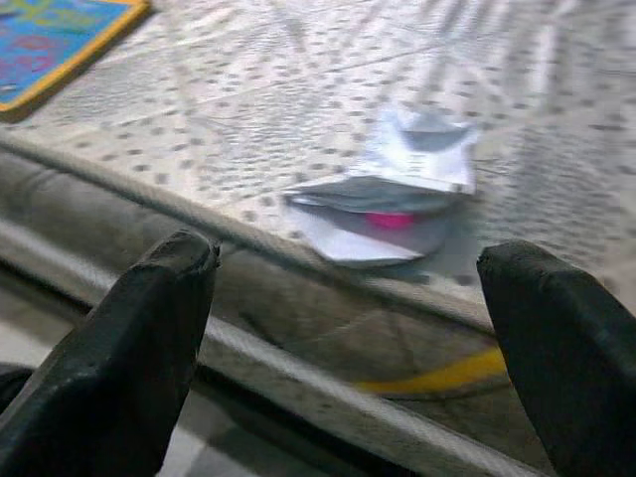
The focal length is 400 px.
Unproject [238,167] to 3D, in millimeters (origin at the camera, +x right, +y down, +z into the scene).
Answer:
(-47, -43, 243)

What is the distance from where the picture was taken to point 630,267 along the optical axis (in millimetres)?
178

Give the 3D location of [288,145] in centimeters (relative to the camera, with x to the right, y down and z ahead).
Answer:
(-1.7, -5.7, 25.1)

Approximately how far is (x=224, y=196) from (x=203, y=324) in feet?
0.479

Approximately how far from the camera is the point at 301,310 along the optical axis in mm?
206

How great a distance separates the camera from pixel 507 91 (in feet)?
0.869

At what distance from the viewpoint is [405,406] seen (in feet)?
0.662

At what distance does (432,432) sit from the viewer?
203 mm

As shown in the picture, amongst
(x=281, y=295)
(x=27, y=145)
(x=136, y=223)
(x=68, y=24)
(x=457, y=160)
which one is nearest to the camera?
(x=457, y=160)

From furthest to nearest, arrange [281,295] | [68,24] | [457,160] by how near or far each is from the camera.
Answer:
[68,24], [281,295], [457,160]

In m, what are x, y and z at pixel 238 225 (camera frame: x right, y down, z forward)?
(-0.041, -0.007, 0.214)

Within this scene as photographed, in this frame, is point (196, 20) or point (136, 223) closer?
point (136, 223)

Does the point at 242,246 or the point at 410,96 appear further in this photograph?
the point at 410,96

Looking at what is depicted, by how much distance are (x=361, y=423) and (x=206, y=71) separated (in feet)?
0.916

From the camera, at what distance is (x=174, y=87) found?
12.10 inches

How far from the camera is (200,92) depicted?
0.299 m

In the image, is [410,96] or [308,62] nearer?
[410,96]

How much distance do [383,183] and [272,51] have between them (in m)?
0.216

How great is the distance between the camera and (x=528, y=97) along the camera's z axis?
10.20 inches

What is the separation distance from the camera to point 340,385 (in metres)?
0.218

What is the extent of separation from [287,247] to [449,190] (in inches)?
3.25

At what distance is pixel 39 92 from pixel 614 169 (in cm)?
39.4

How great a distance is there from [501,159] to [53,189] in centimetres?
28.1
